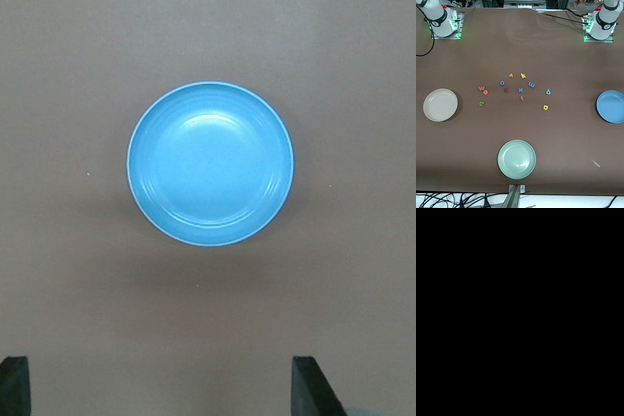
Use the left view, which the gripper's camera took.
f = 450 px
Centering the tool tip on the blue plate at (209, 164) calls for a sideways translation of 3.4 cm right.
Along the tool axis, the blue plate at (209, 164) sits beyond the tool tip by 38.8 cm.
